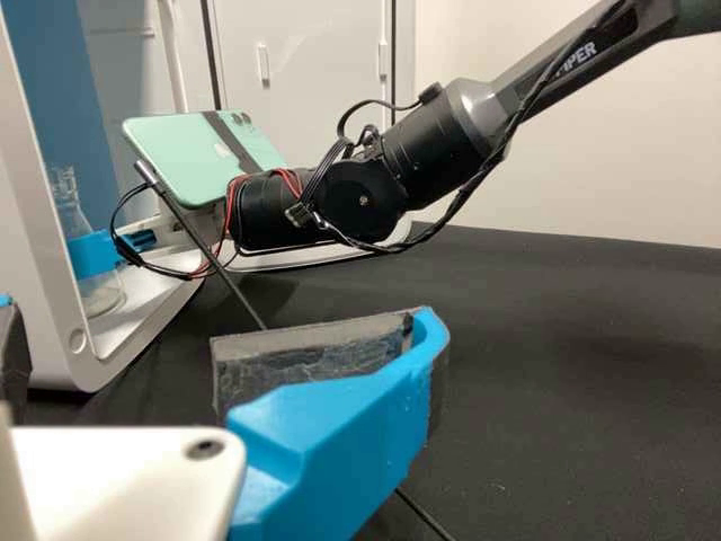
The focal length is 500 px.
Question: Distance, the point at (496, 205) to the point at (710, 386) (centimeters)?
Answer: roughly 40.4 cm

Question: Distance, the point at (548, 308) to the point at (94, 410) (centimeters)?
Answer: roughly 44.4 cm

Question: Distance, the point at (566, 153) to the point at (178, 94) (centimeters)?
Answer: roughly 51.3 cm

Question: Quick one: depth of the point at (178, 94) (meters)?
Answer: About 0.547 m from the camera.

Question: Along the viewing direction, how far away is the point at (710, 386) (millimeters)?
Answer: It's about 419 mm away.

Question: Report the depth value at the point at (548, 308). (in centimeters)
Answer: About 54.6 cm.

